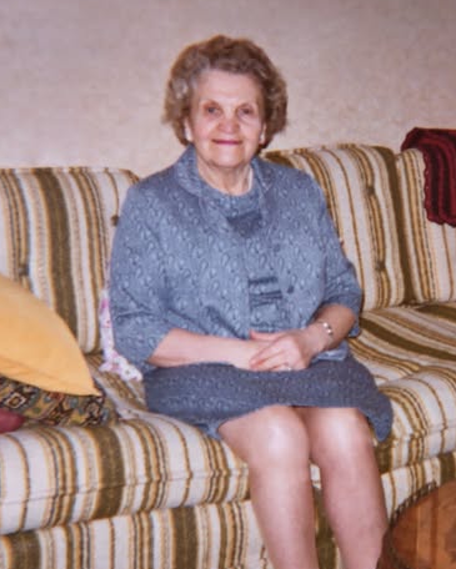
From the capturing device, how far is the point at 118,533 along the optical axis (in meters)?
1.65

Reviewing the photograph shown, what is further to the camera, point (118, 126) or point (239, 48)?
point (118, 126)

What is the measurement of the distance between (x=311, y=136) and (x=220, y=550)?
1556 mm

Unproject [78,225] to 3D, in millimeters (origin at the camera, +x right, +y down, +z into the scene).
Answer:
(-368, -146, 2200)

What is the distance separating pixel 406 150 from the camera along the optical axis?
2.77 meters

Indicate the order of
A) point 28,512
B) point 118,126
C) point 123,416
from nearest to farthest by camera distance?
point 28,512 → point 123,416 → point 118,126

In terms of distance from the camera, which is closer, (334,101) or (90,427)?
(90,427)

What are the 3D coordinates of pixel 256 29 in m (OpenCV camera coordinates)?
(0.09, -0.78, 2.73)

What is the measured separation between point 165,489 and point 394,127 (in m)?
1.78

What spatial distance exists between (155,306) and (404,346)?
76 cm

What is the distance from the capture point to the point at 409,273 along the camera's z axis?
2642 mm

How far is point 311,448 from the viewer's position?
1702mm

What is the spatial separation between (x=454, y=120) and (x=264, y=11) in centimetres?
84

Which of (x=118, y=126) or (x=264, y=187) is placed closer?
(x=264, y=187)

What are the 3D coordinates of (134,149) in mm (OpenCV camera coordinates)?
(-275, -398, 2630)

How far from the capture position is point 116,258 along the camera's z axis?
6.24 feet

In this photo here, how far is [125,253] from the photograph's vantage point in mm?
1890

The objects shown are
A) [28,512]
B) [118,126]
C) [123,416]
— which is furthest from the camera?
[118,126]

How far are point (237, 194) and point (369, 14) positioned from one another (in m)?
1.21

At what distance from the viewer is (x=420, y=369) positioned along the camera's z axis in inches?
83.4

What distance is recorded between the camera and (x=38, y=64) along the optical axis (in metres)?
2.44

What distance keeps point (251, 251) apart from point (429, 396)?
50cm

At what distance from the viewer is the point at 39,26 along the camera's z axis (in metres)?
2.42
